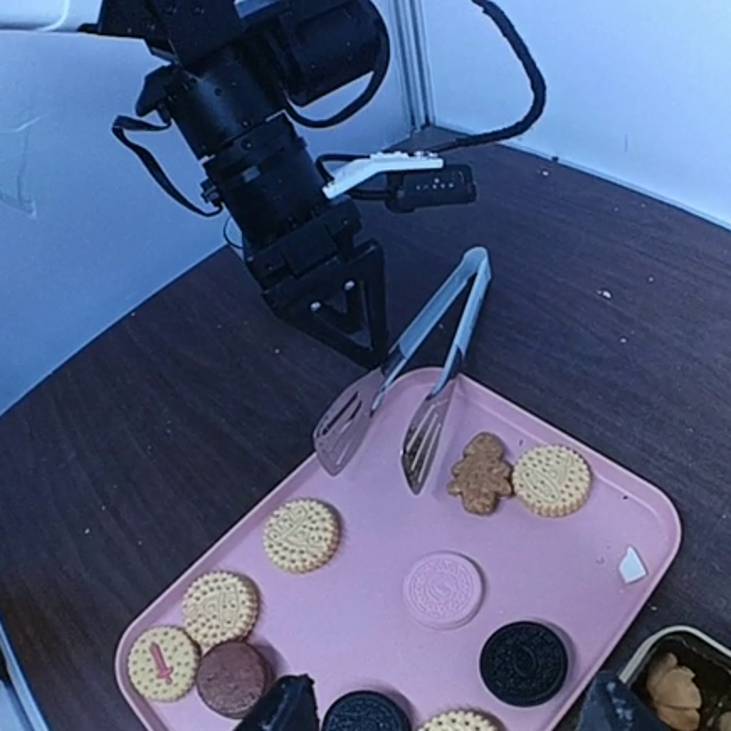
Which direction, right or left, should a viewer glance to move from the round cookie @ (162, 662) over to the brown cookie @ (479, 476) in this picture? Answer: right
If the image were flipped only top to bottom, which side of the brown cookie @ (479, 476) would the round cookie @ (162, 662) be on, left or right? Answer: left
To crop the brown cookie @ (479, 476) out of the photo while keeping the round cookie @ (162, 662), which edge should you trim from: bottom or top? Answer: top
